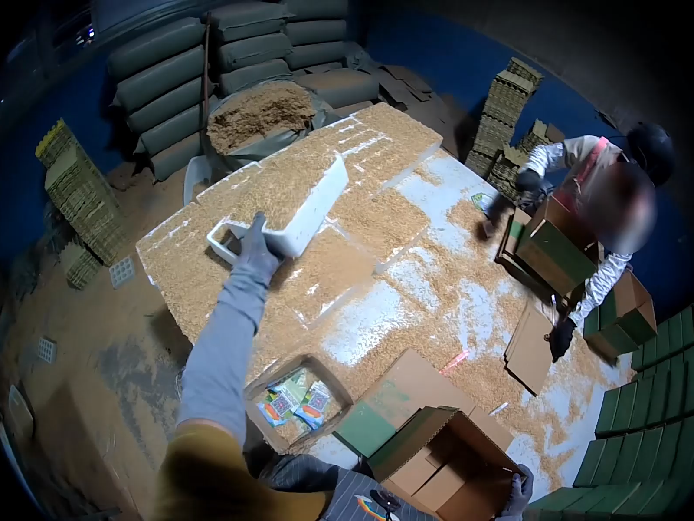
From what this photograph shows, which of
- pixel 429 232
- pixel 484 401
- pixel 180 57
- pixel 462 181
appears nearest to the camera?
pixel 484 401

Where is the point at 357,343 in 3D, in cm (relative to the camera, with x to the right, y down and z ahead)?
(2.6, 20.8, 65.1)

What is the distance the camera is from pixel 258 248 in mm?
430

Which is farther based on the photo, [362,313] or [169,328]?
[169,328]

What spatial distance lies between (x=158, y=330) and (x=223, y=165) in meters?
1.17

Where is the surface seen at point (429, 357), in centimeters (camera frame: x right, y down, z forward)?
(21.2, 25.2, 63.5)

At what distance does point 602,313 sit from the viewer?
631 millimetres

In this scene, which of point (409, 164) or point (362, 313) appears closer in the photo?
point (362, 313)

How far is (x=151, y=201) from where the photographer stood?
1.72 metres

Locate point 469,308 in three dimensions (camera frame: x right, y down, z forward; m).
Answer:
(0.367, 0.146, 0.732)

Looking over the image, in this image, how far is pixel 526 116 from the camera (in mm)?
1620

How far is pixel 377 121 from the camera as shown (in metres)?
1.04

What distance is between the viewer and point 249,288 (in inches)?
15.08

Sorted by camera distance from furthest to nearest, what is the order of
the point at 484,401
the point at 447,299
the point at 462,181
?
the point at 462,181, the point at 447,299, the point at 484,401

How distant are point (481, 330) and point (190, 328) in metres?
0.78

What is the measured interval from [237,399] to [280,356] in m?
0.24

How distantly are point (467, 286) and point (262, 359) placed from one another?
62.3 centimetres

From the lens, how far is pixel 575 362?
653mm

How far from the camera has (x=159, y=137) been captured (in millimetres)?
1514

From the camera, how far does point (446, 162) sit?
1.05 meters

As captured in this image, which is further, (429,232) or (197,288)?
(429,232)

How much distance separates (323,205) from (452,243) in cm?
50.9

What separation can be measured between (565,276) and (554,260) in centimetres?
7.2
